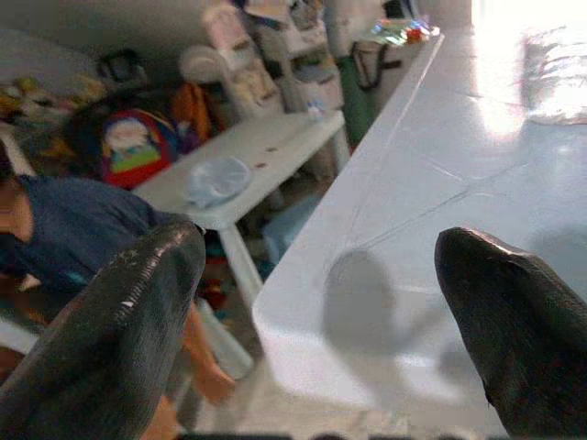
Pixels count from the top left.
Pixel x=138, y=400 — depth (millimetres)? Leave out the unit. 66
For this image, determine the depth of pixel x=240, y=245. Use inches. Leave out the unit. 36.4
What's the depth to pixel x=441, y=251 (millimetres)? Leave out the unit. 101
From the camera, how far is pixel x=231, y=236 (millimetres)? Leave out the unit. 905
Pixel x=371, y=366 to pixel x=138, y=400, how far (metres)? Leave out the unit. 0.108
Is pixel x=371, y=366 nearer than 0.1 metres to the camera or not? no
